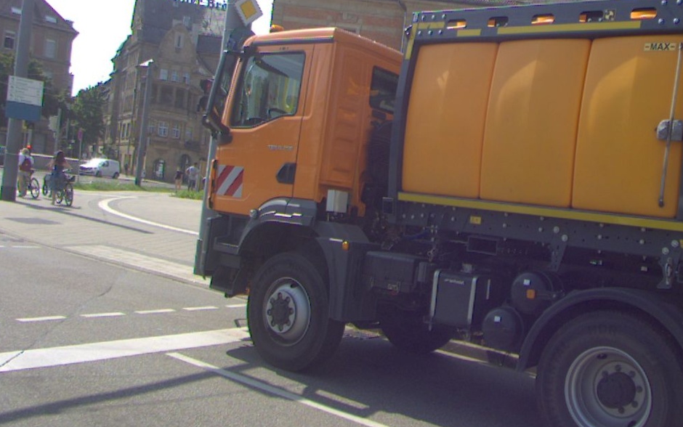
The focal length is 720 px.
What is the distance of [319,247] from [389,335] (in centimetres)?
162

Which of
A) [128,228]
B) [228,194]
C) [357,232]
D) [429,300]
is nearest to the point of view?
[429,300]

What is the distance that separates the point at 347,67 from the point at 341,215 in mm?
1289

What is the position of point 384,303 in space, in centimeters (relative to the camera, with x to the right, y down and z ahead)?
(41, 80, 659)

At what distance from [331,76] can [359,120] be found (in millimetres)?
511

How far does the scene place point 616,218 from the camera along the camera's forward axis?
14.7 feet

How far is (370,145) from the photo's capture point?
680cm

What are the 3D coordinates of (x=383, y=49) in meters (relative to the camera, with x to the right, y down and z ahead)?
(0.41, -1.53, 7.00)

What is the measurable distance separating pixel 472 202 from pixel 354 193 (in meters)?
1.74

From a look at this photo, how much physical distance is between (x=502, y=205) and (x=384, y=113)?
2191 millimetres

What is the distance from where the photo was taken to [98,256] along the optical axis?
1375 cm

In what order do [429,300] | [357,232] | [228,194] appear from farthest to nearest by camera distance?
1. [228,194]
2. [357,232]
3. [429,300]

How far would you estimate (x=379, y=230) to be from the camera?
712 centimetres

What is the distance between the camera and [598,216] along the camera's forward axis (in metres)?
4.58

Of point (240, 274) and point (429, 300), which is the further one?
point (240, 274)

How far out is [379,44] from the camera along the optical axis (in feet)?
22.7

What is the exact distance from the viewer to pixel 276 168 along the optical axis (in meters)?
6.73

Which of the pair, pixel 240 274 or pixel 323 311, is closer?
pixel 323 311

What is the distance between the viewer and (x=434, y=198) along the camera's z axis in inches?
215

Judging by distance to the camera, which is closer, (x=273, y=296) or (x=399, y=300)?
(x=399, y=300)

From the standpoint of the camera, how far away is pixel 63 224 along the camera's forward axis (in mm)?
18764

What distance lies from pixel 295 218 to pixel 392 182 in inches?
38.6

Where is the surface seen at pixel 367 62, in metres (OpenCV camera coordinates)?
(0.25, -1.35, 6.72)
